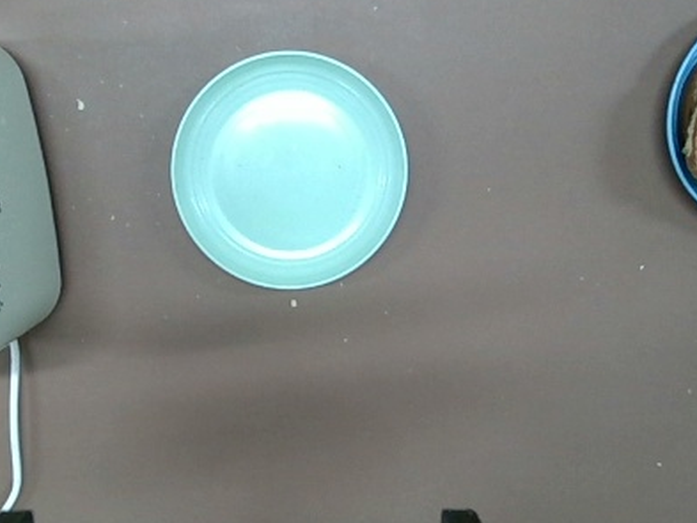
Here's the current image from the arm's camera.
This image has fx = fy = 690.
Query: What's the range from the camera to point (607, 204)?
Result: 0.631 metres
Query: Say the depth of point (515, 94).
Result: 0.607 metres
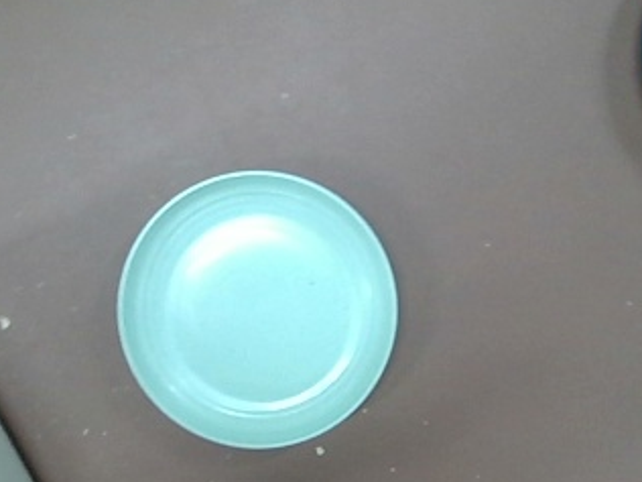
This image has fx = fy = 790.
Query: What's the range from the camera to point (248, 334)?
Result: 0.577 metres
Query: Say the depth of point (395, 53).
Result: 0.588 metres
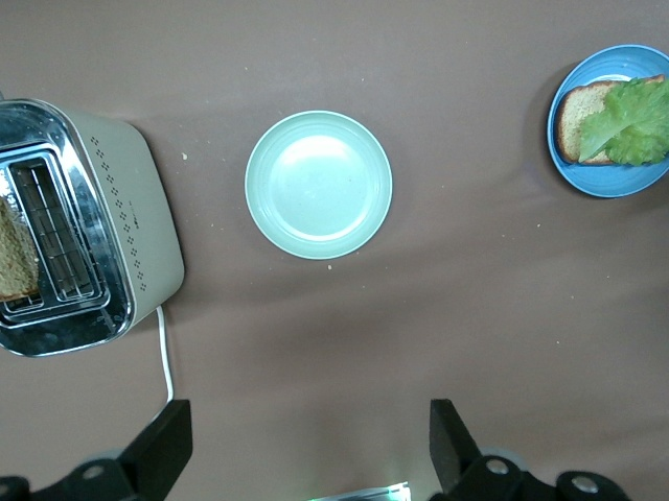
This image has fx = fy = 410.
Query: What's the range from the camera to point (155, 189)?
Result: 0.522 metres
Query: Say the depth of point (602, 394).
Result: 0.656 metres
